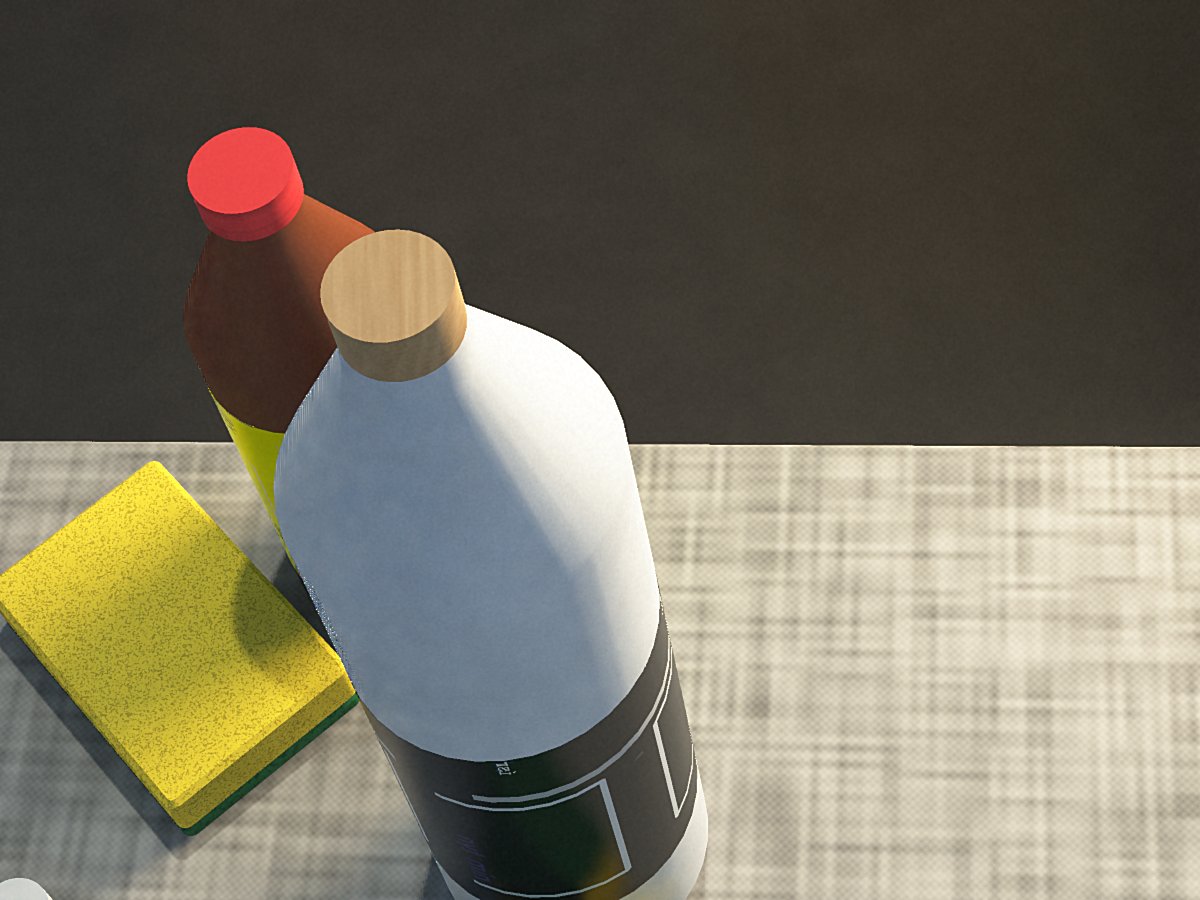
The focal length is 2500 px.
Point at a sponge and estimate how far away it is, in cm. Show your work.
Pixel: (175, 646)
Edges: (72, 520), (279, 767)
Span in pixels = sqrt((279 - 72)^2 + (767 - 520)^2) = 322 px
Physical span ≈ 11.6 cm
Distance = focal length * physical span / span in pixels = 2500 * 11.6 / 322 = 90.1 cm
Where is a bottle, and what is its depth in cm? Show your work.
Pixel: (491, 588)
Edges: (318, 612), (648, 540)
Span in pixels = sqrt((648 - 318)^2 + (612 - 540)^2) = 338 px
Physical span ≈ 8.6 cm
Distance = focal length * physical span / span in pixels = 2500 * 8.6 / 338 = 63.6 cm
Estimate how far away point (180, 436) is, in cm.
186.5
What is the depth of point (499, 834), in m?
0.700
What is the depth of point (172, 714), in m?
0.821
